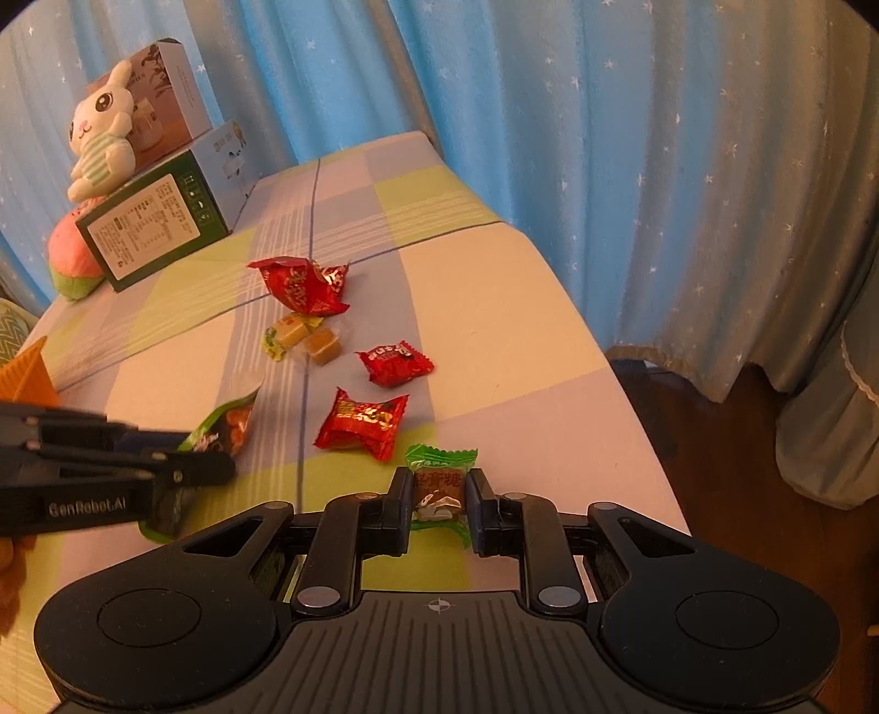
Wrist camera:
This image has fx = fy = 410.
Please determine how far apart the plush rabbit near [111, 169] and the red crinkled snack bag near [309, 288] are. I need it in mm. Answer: 387 millimetres.
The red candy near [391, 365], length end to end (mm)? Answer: 33 millimetres.
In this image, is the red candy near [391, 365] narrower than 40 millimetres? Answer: Yep.
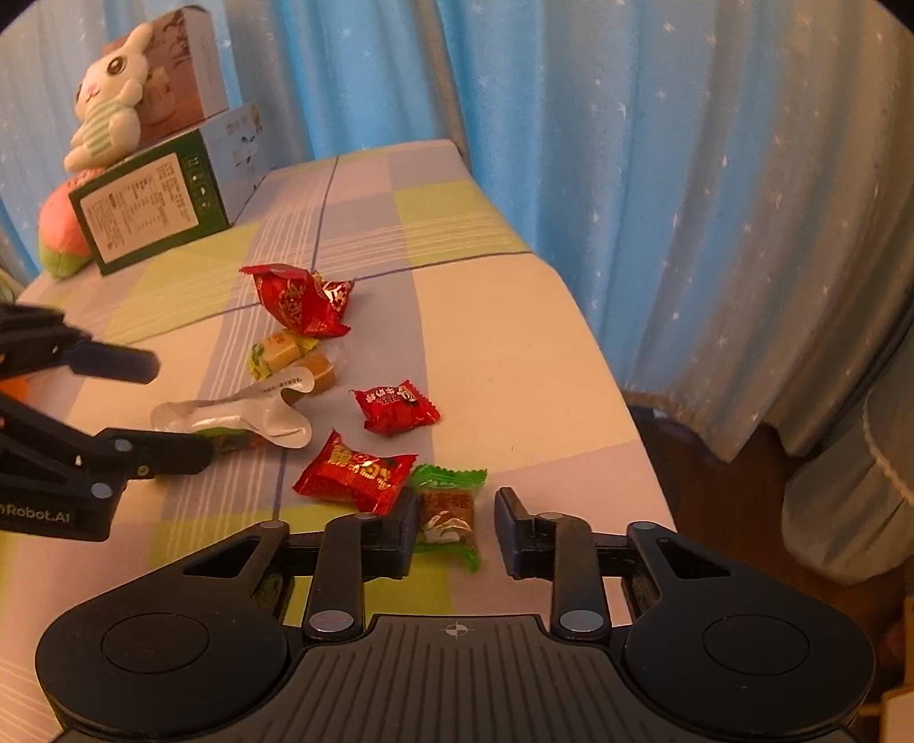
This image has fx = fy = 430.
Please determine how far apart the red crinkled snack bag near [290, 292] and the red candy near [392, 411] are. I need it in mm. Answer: 95 millimetres.
